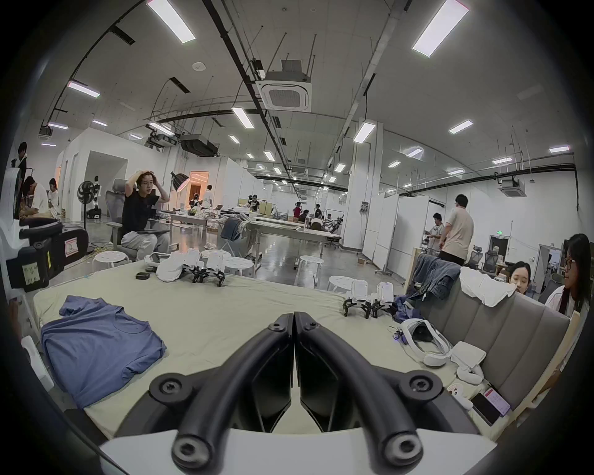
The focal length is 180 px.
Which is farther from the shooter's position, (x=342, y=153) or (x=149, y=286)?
(x=342, y=153)

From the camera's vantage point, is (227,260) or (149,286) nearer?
(149,286)

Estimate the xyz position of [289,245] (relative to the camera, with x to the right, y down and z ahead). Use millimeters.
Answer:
(-254, 240, 5638)

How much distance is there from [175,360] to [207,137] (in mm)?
8353

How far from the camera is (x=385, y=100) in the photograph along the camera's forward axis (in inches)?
155.51

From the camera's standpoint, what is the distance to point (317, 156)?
760.1cm

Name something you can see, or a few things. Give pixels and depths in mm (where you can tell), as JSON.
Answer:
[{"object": "blue short-sleeved shirt", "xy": [96, 351]}, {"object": "headset", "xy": [424, 340], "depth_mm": 592}]

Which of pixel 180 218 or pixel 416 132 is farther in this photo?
pixel 416 132

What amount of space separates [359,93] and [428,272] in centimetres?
444.1

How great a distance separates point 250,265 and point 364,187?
5.605 meters

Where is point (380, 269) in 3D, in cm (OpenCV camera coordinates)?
(195.5, 73.9, 382.3)

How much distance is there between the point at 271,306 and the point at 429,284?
86.5 centimetres

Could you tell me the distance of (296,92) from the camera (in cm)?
250.8

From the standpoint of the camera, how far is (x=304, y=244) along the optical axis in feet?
20.238

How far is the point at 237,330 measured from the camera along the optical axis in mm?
595

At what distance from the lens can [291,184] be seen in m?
7.376

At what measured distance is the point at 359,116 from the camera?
5191 mm

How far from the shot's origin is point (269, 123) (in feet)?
16.347
